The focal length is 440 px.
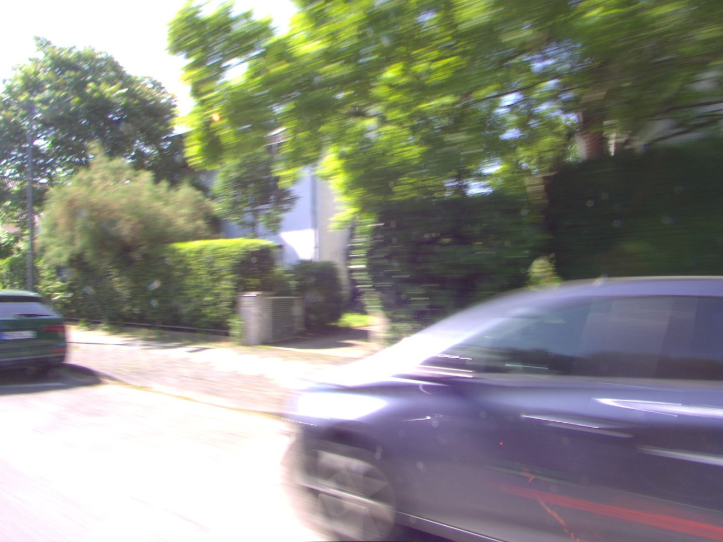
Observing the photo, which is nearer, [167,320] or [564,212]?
[564,212]

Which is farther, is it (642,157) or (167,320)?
(167,320)

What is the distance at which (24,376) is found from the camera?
712 centimetres

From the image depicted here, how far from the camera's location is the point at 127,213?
36.9ft

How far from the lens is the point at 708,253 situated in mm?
5460

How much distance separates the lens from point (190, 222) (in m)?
14.8

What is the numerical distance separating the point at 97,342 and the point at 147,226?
3267 mm

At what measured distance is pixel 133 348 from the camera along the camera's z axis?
9.45 metres

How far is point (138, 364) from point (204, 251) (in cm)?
349

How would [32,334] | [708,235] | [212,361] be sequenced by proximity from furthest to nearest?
[212,361]
[32,334]
[708,235]

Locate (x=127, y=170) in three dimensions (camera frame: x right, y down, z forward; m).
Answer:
(-6.66, -2.76, 12.61)

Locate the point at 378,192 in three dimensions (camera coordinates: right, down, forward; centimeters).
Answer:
(28, -126, 745)

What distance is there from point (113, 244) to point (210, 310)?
3.84 metres

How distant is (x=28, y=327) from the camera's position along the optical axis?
693 centimetres

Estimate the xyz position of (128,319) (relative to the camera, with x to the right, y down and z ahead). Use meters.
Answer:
(-6.88, 1.37, 12.96)

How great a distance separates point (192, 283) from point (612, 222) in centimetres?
891

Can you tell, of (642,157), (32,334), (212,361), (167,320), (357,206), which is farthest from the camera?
(167,320)

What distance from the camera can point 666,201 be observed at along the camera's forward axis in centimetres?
576

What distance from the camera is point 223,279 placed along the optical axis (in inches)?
400

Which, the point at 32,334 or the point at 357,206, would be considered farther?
the point at 357,206

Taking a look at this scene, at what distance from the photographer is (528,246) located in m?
6.60

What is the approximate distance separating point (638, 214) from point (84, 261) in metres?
14.5

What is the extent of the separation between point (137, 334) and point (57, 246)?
12.2 feet
